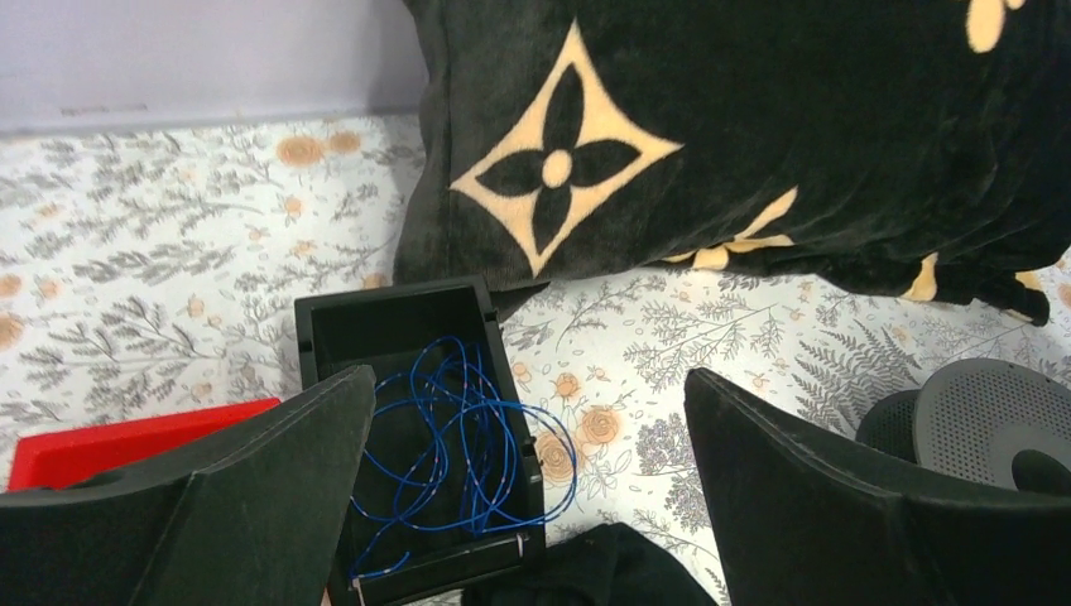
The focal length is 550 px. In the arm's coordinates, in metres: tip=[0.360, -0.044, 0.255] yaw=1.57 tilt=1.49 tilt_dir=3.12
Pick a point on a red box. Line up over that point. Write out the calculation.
Red box: at (61, 457)
Spot straight below the gripper: (477, 537)
Error right in the picture ≈ -0.208 m
Error up in the picture ≈ 0.022 m
Picture right, in the arm's axes = (cos(yaw), sin(yaw)) = (cos(1.57), sin(1.57)) = (0.001, 1.000)
Picture up, in the arm's axes = (-sin(yaw), cos(yaw)) = (-1.000, 0.001)
Move = error right * picture right + error up * picture up = -0.208 * (0.001, 1.000) + 0.022 * (-1.000, 0.001) = (-0.022, -0.208) m
Target = tip + move = (0.360, -0.044) + (-0.022, -0.208) = (0.338, -0.252) m
Distance to move = sqrt((-0.022)^2 + (-0.208)^2) = 0.209 m
Lined up already (within 0.02 m)? 0.209 >= 0.02, so no
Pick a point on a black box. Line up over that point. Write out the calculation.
Black box: at (369, 327)
Spot straight below the gripper: (477, 537)
Error right in the picture ≈ -0.081 m
Error up in the picture ≈ 0.129 m
Picture right, in the arm's axes = (cos(yaw), sin(yaw)) = (cos(1.57), sin(1.57)) = (0.001, 1.000)
Picture up, in the arm's axes = (-sin(yaw), cos(yaw)) = (-1.000, 0.001)
Move = error right * picture right + error up * picture up = -0.081 * (0.001, 1.000) + 0.129 * (-1.000, 0.001) = (-0.129, -0.081) m
Target = tip + move = (0.360, -0.044) + (-0.129, -0.081) = (0.231, -0.125) m
Distance to move = sqrt((-0.129)^2 + (-0.081)^2) = 0.152 m
Lined up already (within 0.02 m)? 0.152 >= 0.02, so no
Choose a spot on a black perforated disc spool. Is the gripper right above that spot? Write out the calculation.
Black perforated disc spool: at (887, 426)
Spot straight below the gripper: (477, 537)
Error right in the picture ≈ 0.318 m
Error up in the picture ≈ 0.097 m
Picture right, in the arm's axes = (cos(yaw), sin(yaw)) = (cos(1.57), sin(1.57)) = (0.001, 1.000)
Picture up, in the arm's axes = (-sin(yaw), cos(yaw)) = (-1.000, 0.001)
Move = error right * picture right + error up * picture up = 0.318 * (0.001, 1.000) + 0.097 * (-1.000, 0.001) = (-0.097, 0.318) m
Target = tip + move = (0.360, -0.044) + (-0.097, 0.318) = (0.263, 0.274) m
Distance to move = sqrt((-0.097)^2 + 0.318^2) = 0.332 m
Lined up (within 0.02 m)? 0.332 >= 0.02, so no
